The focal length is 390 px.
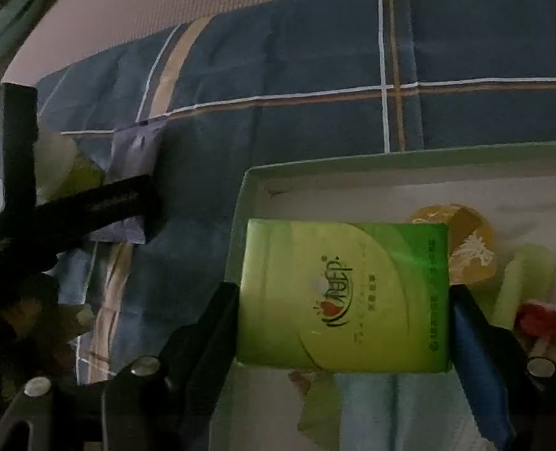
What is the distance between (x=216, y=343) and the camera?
9.3 cm

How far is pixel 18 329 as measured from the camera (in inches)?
6.40

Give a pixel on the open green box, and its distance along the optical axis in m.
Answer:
[465, 156], 0.189 m

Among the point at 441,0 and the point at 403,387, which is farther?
the point at 441,0

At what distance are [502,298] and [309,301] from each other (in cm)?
10.6

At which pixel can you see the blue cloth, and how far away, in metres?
(395, 445), 0.135 metres

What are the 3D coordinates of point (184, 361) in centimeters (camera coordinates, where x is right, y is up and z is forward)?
(-2.2, -3.1, 8.3)

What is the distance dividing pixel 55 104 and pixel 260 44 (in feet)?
1.000

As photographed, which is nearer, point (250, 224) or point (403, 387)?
point (250, 224)

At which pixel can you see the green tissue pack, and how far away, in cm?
(341, 296), 10.7 cm

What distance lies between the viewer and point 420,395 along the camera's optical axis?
136 mm

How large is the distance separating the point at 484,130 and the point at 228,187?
174mm

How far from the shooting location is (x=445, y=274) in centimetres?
10.3

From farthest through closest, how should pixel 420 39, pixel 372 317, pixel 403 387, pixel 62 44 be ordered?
pixel 62 44, pixel 420 39, pixel 403 387, pixel 372 317

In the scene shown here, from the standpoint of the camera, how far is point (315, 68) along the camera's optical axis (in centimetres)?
28.7

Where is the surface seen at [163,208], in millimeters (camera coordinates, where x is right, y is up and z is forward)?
(-87, 12, 288)

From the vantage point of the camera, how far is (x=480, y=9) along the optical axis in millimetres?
257

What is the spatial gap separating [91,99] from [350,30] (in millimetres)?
305

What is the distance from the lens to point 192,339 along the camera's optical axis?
0.298ft

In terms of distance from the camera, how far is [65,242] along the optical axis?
0.609 feet
